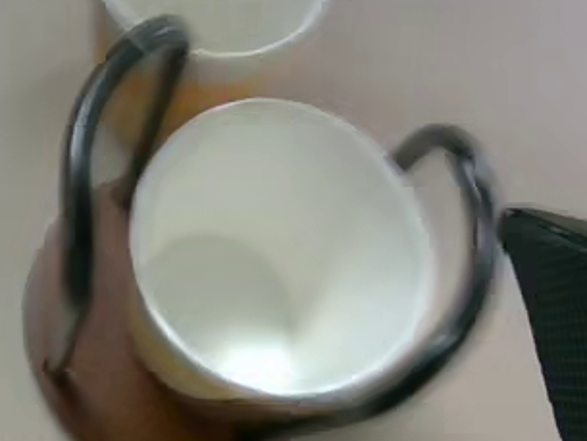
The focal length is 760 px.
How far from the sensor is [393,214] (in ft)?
0.660

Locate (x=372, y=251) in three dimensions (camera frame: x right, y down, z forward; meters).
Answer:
(0.021, 0.008, 0.213)

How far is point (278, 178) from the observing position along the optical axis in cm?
22.8

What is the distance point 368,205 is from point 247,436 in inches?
3.75

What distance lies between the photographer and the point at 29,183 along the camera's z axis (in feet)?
0.870

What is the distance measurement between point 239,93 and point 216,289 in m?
0.071

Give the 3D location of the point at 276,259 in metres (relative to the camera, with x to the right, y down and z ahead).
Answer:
(-0.007, 0.013, 0.273)

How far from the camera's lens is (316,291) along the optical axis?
255mm

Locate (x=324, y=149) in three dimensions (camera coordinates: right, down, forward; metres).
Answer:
(0.008, -0.019, 0.207)

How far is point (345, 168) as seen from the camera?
207 mm

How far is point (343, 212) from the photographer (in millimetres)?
219

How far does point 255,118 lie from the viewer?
20.5cm

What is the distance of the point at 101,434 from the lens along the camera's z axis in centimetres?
24.3

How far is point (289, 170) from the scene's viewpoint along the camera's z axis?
0.728 feet

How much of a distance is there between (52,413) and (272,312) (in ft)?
0.273
